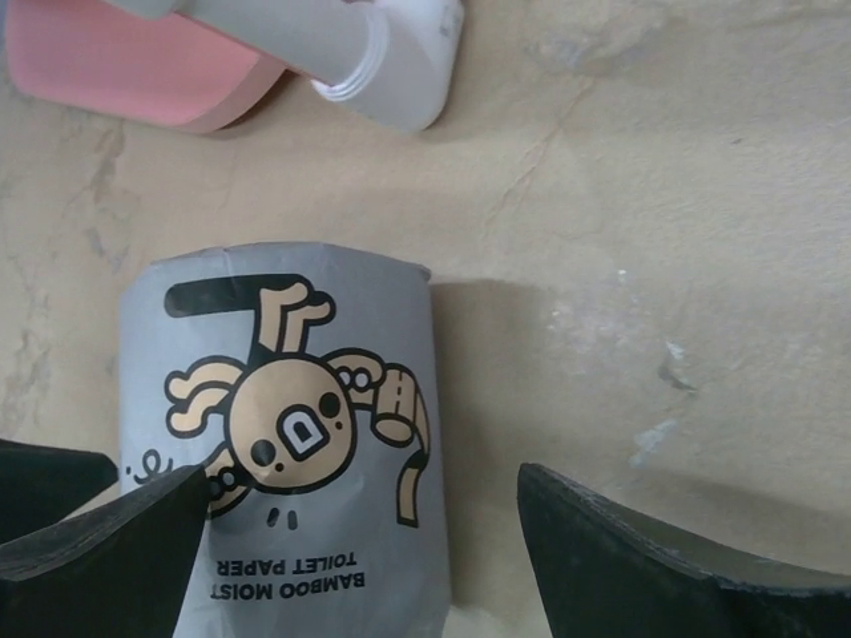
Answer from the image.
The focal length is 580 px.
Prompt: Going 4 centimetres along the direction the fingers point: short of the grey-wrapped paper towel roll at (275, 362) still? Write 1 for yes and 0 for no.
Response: 0

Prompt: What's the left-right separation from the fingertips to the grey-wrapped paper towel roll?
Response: Compared with the fingertips, the grey-wrapped paper towel roll sits off to the side by 2.1 centimetres left.

